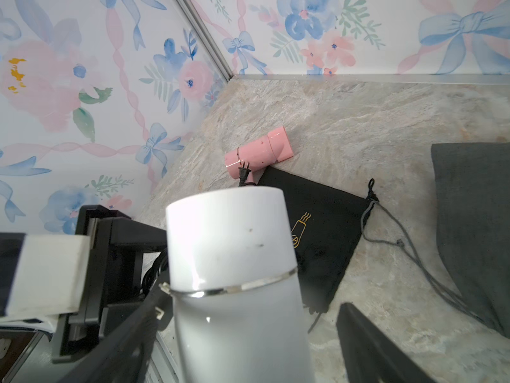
The lateral offset of the white dryer located at (228, 238) from the gripper fingertips is 1 cm to the left.
